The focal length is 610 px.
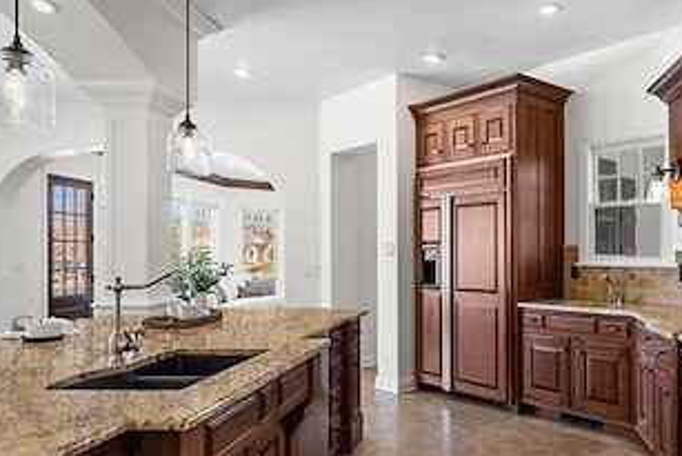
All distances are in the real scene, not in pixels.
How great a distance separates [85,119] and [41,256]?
2.15m

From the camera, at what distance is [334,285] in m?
6.64

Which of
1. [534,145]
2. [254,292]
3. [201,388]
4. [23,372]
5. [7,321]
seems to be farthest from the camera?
[254,292]

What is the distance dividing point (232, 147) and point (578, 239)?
402cm

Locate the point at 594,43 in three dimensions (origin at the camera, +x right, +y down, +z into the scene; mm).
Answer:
(1961, -1436, 4412)

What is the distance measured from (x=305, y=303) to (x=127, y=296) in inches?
118

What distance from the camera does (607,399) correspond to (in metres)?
3.88

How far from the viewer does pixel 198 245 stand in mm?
10609

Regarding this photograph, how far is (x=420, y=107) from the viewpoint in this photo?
5476 mm

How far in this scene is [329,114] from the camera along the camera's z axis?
21.8 feet

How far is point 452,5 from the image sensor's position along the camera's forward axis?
3918mm

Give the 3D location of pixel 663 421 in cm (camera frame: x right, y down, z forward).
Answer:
(171, 103, 292)

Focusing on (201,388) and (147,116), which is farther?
(147,116)

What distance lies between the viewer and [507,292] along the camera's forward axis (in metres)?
4.66

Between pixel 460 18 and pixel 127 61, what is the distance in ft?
6.79

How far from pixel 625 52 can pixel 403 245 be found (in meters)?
2.52

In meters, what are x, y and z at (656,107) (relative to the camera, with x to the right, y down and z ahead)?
(2.35, -0.90, 4.14)

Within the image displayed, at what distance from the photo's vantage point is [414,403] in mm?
5090

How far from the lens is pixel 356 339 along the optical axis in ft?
13.5

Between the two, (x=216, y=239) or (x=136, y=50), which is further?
(x=216, y=239)

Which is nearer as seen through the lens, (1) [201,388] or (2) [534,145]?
(1) [201,388]

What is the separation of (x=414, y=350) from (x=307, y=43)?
2798 mm

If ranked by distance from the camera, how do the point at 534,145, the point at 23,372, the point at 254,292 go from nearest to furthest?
the point at 23,372, the point at 534,145, the point at 254,292
